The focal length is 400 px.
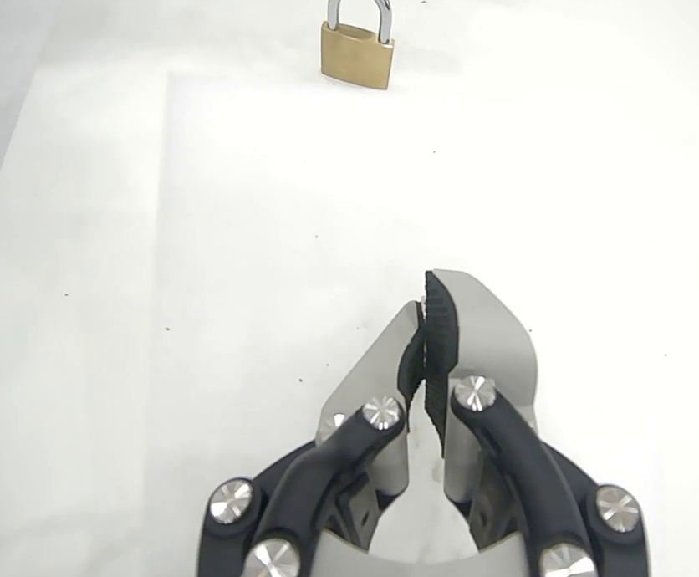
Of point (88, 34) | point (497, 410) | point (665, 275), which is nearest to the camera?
point (497, 410)

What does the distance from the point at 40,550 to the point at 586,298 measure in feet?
0.963

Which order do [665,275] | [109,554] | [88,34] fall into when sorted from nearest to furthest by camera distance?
1. [109,554]
2. [665,275]
3. [88,34]

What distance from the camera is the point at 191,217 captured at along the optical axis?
0.227 metres

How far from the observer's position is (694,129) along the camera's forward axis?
0.288m

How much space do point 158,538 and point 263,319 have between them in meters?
0.104

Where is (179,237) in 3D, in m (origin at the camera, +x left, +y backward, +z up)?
(0.090, -0.222, 0.027)

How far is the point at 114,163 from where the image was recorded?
24.0cm

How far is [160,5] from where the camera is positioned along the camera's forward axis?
0.295 meters

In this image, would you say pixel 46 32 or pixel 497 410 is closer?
pixel 497 410

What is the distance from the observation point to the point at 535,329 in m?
0.208

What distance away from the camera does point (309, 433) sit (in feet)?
0.602

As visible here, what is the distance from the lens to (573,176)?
25.5 cm

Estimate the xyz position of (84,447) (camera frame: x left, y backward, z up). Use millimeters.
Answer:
(117, -180, -70)

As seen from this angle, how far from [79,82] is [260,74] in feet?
0.372

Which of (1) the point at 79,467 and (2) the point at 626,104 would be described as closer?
(1) the point at 79,467

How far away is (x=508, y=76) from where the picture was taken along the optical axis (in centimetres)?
29.0

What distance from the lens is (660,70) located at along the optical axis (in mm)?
314

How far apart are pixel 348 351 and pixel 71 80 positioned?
24.9cm

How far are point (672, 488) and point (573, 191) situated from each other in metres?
0.187

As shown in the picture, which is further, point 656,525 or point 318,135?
point 318,135

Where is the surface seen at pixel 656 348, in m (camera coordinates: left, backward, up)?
(-0.182, -0.208, -0.035)

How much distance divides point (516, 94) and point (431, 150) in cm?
9.5
